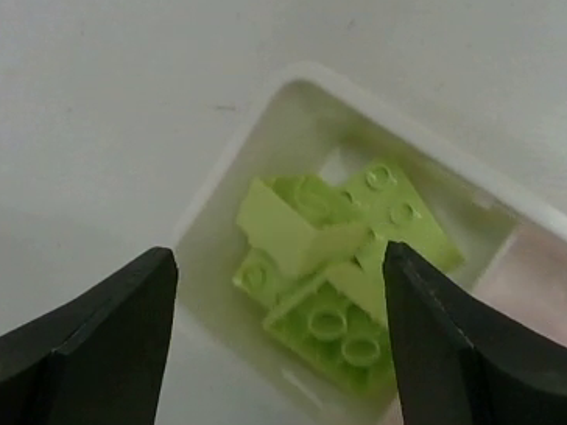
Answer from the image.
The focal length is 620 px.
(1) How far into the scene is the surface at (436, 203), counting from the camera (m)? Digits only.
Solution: 0.221
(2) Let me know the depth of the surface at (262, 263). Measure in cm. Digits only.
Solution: 23.6
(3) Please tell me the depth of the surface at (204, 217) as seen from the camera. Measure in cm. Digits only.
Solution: 21.1
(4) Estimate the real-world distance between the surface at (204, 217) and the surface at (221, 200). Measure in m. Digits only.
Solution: 0.008
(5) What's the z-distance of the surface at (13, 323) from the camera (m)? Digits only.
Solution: 0.309
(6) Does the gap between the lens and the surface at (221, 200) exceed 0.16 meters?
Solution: yes
